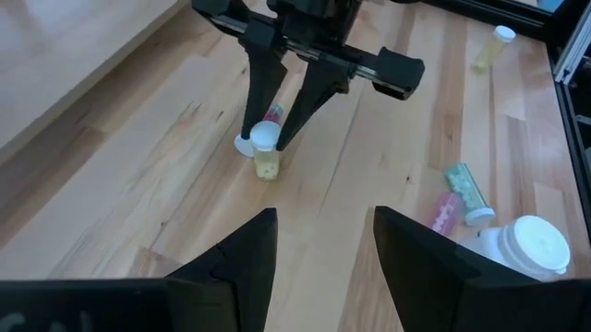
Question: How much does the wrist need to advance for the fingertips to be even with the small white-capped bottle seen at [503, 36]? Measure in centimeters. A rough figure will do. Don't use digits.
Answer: thirty-three centimetres

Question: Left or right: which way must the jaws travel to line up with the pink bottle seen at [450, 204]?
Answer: right

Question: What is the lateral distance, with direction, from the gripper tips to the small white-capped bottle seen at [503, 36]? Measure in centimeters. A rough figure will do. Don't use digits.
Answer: right twenty-six centimetres

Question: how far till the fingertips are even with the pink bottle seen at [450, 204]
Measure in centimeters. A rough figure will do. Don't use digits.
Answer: seventeen centimetres

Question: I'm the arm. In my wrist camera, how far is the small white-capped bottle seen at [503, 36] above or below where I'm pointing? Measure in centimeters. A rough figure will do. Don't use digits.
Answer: up nine centimetres

